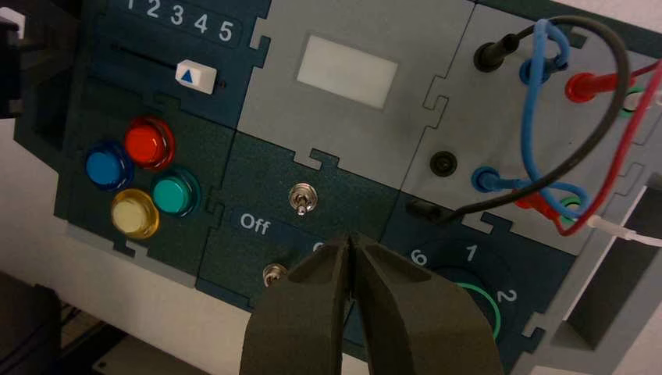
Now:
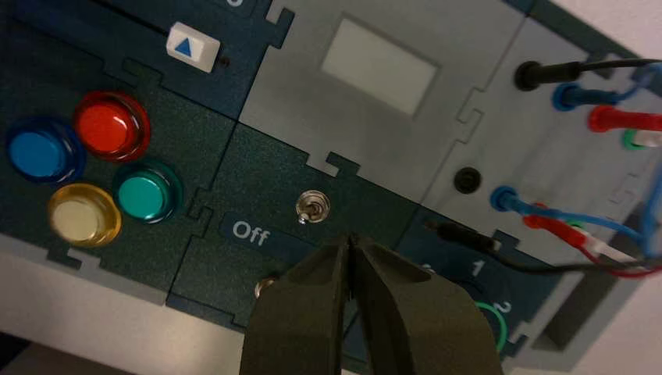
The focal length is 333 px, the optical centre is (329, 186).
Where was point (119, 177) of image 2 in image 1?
[154, 181]
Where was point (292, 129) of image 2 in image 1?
[279, 132]
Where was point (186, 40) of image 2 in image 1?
[188, 71]
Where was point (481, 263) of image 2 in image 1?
[474, 247]
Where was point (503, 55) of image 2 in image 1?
[459, 42]
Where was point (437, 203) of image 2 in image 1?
[416, 187]
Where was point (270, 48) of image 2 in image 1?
[255, 68]
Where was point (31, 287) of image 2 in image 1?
[119, 285]
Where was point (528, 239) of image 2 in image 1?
[521, 220]
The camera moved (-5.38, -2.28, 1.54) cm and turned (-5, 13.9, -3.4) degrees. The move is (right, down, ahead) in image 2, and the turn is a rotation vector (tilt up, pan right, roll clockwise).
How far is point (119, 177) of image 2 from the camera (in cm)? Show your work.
In image 1: (154, 181)
Lens distortion: small
Corrected for the turn = (154, 181) rotated by (5, -13.9, 3.4) degrees = (33, 133)
Shift in x = 33 - 119 = -86 px
Pixels from centre = 33 - 329 = -296 px
Depth = (focal length · move right - pixels from centre · move ahead) / shift = (333 · (-5.38) - (-296) · 1.54) / (-86) = (-1791.54 - (-455.84)) / (-86) = -1335.7 / (-86) = 15.5 cm
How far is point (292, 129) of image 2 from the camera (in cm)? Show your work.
In image 1: (279, 132)
Lens distortion: small
Corrected for the turn = (279, 132) rotated by (5, -13.9, 3.4) degrees = (194, 91)
Shift in x = 194 - 292 = -98 px
Pixels from centre = 194 - 329 = -135 px
Depth = (focal length · move right - pixels from centre · move ahead) / shift = (333 · (-5.38) - (-135) · 1.54) / (-98) = (-1791.54 - (-207.9)) / (-98) = -1583.64 / (-98) = 16.2 cm
